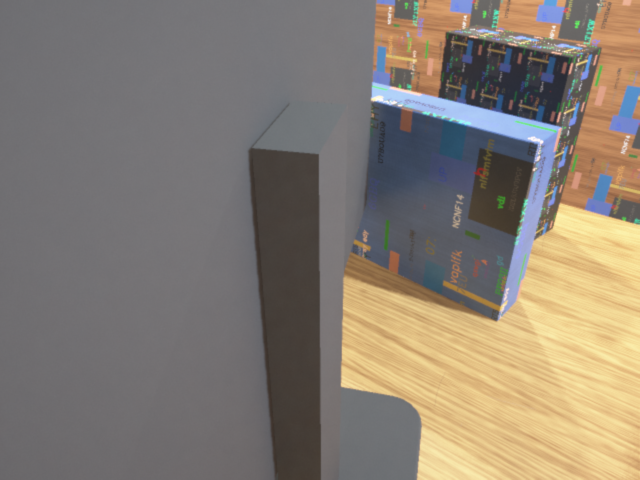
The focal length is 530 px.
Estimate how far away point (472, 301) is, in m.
0.54
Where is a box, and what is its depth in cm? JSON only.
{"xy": [454, 196], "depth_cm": 50.2}
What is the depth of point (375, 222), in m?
0.59
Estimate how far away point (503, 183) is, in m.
0.46
